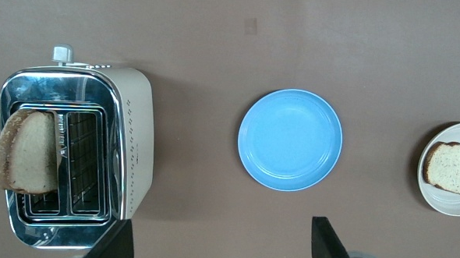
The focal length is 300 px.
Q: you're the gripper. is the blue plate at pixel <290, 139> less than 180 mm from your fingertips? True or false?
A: False
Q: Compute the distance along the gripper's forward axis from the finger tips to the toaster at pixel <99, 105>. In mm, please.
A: 221 mm
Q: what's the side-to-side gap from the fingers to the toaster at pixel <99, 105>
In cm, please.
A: 17.2 cm to the left
